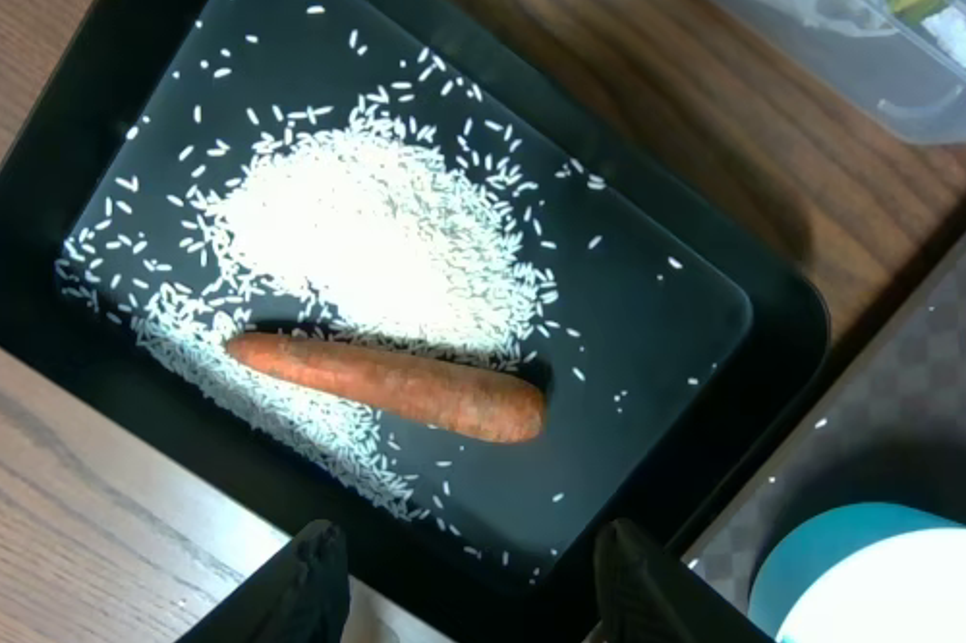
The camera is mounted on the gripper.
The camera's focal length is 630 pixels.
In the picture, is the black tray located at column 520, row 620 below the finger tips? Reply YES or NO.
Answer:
YES
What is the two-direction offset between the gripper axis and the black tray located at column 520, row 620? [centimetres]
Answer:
2.4 centimetres to the right / 15.8 centimetres down
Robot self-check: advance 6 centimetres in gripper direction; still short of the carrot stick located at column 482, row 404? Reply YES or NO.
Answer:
YES
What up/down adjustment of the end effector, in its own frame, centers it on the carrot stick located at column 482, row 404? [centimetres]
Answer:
5.8 centimetres down
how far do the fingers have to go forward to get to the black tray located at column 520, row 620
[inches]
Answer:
4.6 inches
